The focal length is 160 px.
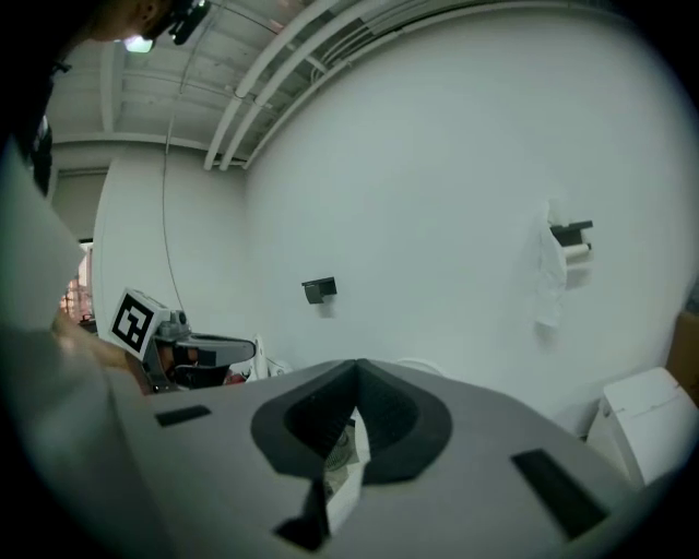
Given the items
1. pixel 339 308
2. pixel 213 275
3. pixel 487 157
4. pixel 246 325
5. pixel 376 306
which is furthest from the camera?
pixel 246 325

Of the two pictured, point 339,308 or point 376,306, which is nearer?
point 376,306

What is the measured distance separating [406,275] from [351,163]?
2.161 ft

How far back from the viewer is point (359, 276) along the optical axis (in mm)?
826

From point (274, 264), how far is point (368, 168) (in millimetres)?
1023

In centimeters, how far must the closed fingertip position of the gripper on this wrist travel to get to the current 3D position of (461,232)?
63.7

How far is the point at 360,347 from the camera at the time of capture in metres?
0.870

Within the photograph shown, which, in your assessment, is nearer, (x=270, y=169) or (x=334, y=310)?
(x=334, y=310)

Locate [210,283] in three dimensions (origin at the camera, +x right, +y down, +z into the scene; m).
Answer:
(-1.381, 0.047, 1.281)

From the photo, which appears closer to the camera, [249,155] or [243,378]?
[243,378]

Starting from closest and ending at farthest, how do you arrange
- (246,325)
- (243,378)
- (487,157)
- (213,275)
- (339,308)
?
1. (487,157)
2. (339,308)
3. (243,378)
4. (213,275)
5. (246,325)

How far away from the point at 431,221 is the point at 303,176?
908mm

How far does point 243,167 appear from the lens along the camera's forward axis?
5.385 feet

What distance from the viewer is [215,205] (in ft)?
4.531

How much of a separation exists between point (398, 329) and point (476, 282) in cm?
39.1

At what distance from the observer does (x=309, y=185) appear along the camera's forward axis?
3.182 feet

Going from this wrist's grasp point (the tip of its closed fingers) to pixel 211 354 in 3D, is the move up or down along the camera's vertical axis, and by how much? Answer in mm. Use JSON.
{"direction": "down", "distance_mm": 39}

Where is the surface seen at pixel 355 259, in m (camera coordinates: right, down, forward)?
(0.006, -0.097, 0.829)

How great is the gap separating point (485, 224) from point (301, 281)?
1054 mm

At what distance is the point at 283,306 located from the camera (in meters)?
1.276

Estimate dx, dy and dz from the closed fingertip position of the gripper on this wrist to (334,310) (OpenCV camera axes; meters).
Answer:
(-0.108, 0.137, 0.846)

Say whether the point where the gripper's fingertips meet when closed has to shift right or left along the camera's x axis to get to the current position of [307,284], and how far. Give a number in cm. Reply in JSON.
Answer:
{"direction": "left", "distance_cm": 26.0}

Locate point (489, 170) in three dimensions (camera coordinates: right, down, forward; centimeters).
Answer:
(49.9, -39.7, 43.8)

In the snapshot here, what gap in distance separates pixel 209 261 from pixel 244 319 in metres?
0.681

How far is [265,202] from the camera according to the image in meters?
1.320

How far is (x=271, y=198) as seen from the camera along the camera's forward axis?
4.133ft

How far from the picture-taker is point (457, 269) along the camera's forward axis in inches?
22.28
